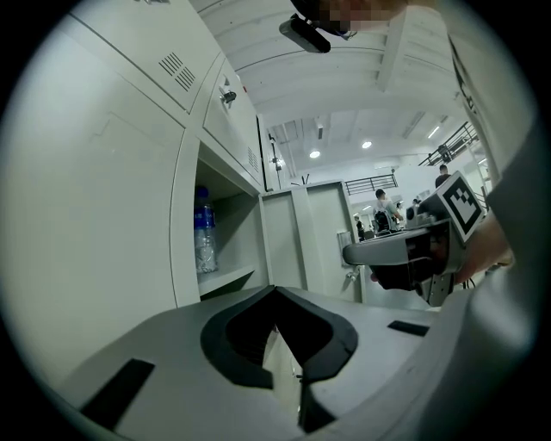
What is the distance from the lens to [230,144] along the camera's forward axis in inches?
9.68

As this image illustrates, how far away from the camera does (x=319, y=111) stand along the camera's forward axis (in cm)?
116.8

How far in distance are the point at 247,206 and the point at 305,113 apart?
1465mm

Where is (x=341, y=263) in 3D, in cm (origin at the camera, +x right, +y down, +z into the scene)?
(18.0, 11.5, 32.4)

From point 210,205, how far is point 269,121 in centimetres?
145.1

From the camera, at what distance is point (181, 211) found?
4.72 inches

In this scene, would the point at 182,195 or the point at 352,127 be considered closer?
the point at 182,195

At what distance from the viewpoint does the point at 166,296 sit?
83 mm

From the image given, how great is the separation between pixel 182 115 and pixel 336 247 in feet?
1.37

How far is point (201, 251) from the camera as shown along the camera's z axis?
0.961 ft

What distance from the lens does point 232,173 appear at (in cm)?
25.8

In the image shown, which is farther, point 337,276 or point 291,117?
point 291,117

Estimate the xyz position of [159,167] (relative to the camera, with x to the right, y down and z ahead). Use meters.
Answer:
(-0.113, -0.052, 0.097)

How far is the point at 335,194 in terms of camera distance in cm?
35.3

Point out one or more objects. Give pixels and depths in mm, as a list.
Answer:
- bottle (203, 231): 306 mm

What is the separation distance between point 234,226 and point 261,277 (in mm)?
183

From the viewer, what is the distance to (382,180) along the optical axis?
464.0cm

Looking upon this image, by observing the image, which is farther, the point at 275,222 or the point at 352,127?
the point at 352,127
